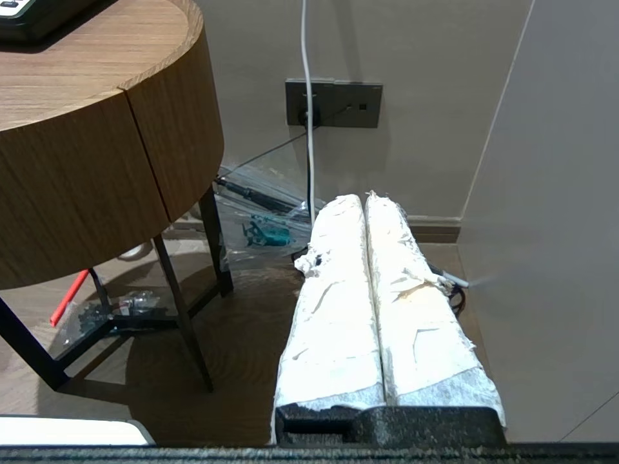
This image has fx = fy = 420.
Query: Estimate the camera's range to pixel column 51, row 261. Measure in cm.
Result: approx. 37.8 cm
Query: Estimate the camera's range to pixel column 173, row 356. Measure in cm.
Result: approx. 80.3 cm
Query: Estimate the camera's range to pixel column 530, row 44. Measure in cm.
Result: approx. 63.9 cm
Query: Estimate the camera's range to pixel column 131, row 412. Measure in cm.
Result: approx. 73.4 cm
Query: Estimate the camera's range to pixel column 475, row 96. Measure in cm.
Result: approx. 74.7 cm
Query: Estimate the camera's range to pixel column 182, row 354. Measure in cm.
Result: approx. 80.6 cm
